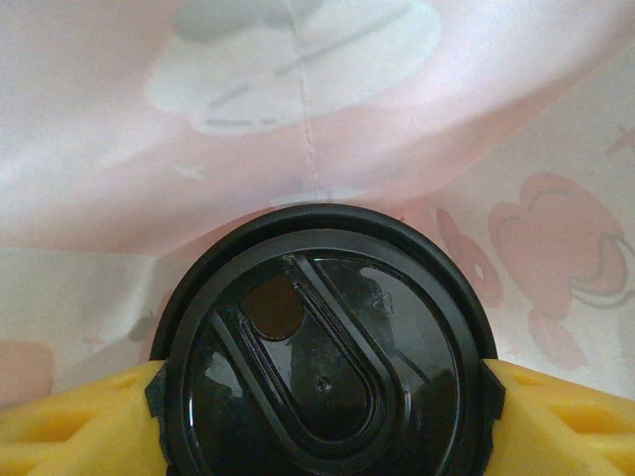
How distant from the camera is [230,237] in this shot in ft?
0.32

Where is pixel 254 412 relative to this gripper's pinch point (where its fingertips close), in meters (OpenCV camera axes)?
(-0.016, 0.004, -0.008)

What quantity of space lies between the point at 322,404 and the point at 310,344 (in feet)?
0.04

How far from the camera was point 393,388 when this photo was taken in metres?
0.09

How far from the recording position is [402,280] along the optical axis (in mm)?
91

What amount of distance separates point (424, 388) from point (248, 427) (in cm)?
4.0

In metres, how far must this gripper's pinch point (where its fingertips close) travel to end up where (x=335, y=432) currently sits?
0.01

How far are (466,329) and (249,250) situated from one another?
0.173ft

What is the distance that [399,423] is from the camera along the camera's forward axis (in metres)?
0.09

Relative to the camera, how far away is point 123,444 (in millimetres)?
67

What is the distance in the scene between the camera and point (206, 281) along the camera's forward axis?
97 mm

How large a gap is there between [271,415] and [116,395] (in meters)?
0.03

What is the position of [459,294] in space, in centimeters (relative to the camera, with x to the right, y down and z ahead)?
(3.4, 1.3, 9.2)

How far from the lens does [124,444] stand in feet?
0.22

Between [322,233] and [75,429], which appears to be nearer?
[75,429]

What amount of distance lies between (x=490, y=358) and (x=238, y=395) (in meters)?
0.06

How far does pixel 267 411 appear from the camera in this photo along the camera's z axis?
0.09 meters

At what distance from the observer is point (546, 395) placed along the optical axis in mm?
72

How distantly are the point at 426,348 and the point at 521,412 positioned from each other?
0.080ft

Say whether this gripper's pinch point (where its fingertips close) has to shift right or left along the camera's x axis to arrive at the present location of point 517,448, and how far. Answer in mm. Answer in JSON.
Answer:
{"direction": "right", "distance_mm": 34}

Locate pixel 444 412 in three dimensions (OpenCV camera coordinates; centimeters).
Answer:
(2.8, 3.9, 8.6)

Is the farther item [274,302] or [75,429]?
[274,302]

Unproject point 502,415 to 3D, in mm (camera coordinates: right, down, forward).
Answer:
(36, 34, 75)
